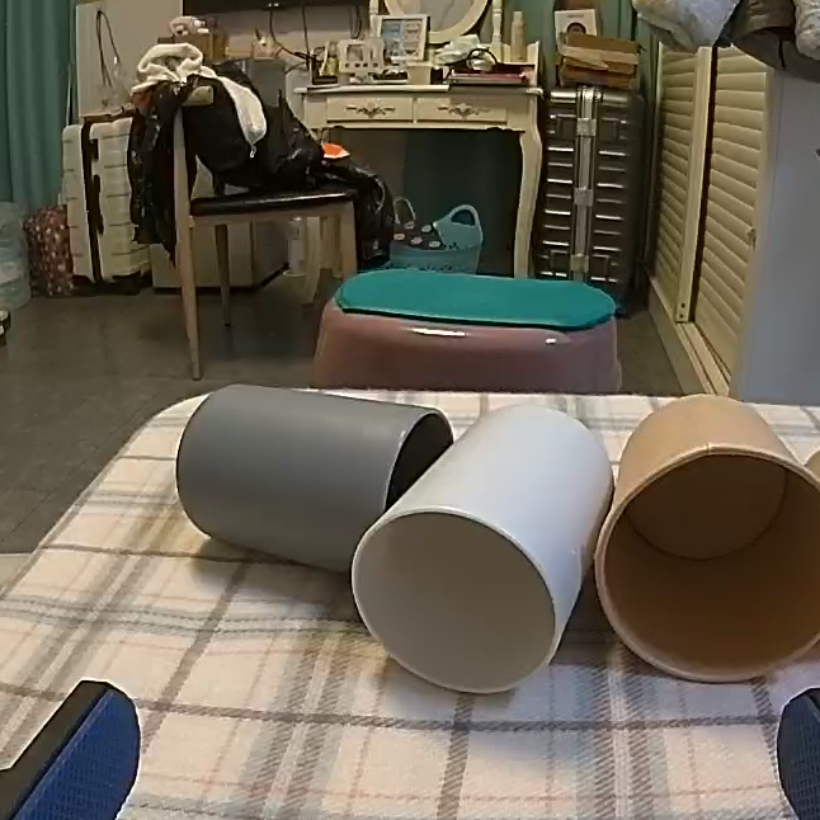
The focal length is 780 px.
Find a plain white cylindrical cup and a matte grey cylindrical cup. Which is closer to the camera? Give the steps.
Plain white cylindrical cup: pixel (486, 566), depth ~ 23.3 cm
Matte grey cylindrical cup: pixel (296, 490), depth ~ 28.8 cm
Compare the depths: 23.3 < 28.8
Closer: plain white cylindrical cup
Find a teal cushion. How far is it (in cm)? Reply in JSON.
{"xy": [472, 298], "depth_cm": 85.2}
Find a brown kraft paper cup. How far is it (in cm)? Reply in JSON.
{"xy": [721, 554], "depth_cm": 31.5}
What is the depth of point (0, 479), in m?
1.406
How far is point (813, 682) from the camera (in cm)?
25.8
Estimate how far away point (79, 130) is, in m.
2.333
